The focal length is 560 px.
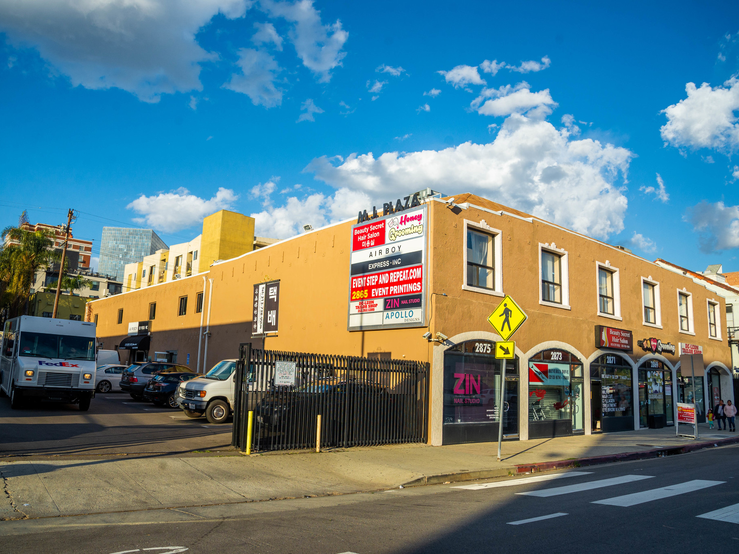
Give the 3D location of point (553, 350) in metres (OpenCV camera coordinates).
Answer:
(6.42, 2.56, 19.62)

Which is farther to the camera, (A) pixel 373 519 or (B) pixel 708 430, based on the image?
(B) pixel 708 430

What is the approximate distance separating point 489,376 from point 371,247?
5482mm

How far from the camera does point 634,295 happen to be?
24.8 m

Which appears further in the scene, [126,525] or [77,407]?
[77,407]

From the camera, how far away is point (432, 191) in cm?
1687

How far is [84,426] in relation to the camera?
1402cm

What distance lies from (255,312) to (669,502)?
19569mm

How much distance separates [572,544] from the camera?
231 inches

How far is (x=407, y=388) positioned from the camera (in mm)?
14977

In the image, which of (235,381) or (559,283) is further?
(559,283)

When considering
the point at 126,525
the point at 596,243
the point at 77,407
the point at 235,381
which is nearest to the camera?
the point at 126,525

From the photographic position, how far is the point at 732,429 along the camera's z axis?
24204 millimetres

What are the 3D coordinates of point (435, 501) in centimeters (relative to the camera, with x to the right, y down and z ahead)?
(100, 344, 854)

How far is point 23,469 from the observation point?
341 inches

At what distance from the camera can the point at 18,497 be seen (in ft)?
24.1

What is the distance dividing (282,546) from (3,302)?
4929 cm

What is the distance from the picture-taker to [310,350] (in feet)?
67.8

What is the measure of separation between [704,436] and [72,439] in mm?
21676

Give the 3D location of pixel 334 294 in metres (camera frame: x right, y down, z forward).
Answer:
(-1.23, 0.63, 19.63)

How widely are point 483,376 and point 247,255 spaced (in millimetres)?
14579

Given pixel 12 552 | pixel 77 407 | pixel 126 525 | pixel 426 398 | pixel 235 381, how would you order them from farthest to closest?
pixel 77 407, pixel 426 398, pixel 235 381, pixel 126 525, pixel 12 552

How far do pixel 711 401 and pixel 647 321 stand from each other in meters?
10.3
